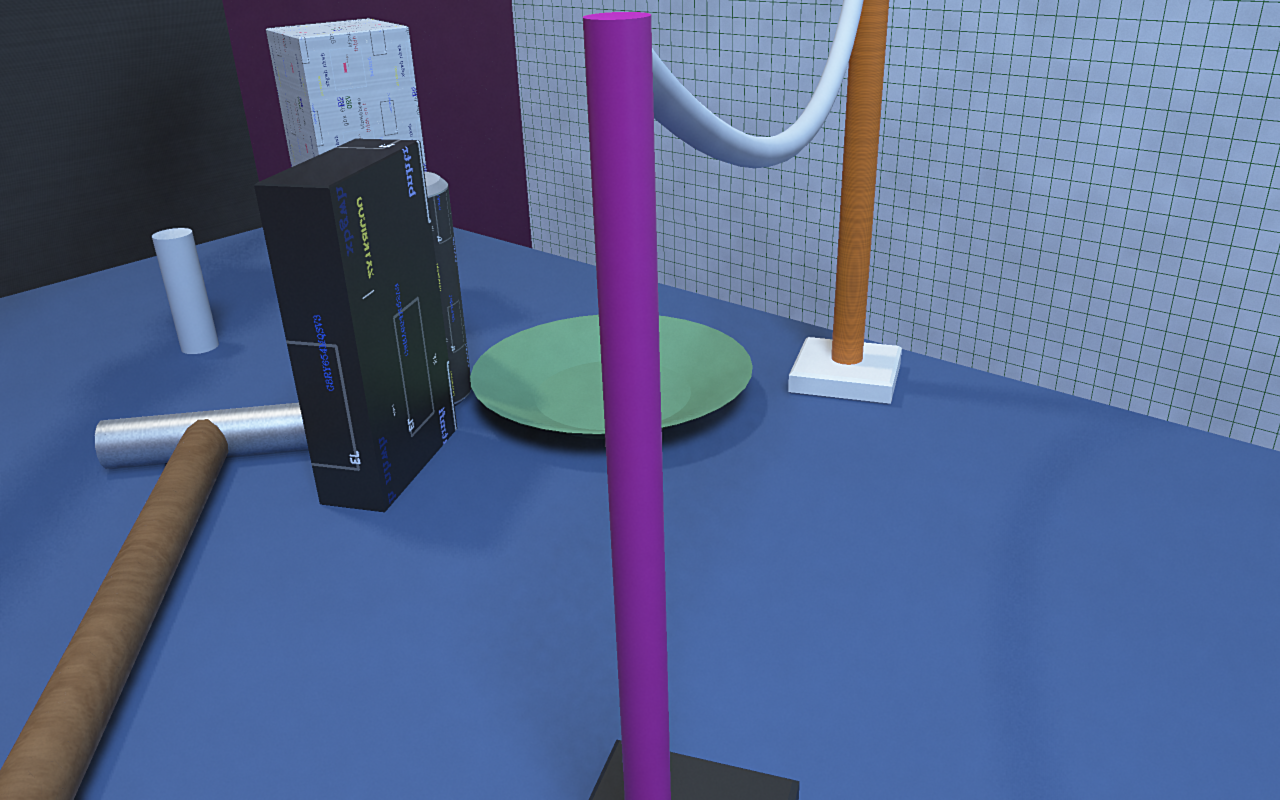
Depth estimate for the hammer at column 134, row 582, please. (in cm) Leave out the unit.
42.0
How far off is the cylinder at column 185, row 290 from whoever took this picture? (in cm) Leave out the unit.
67.3
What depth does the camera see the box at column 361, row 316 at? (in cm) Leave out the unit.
46.6
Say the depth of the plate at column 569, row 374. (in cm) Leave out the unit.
63.4
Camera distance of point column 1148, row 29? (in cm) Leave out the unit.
71.6
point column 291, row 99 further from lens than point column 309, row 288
Yep
